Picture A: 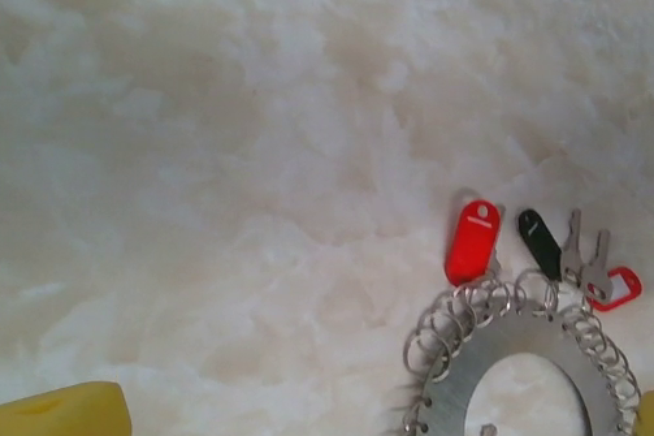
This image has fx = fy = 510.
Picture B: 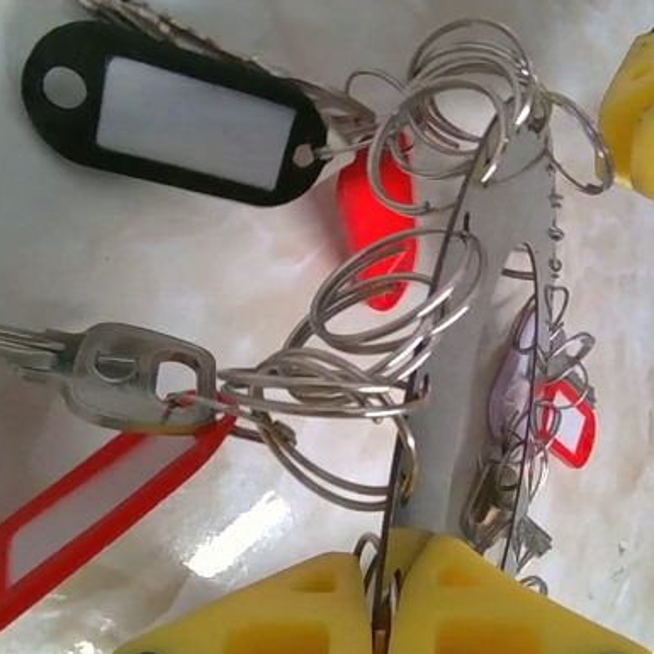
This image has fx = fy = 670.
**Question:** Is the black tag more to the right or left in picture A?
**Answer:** right

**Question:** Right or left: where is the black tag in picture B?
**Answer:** left

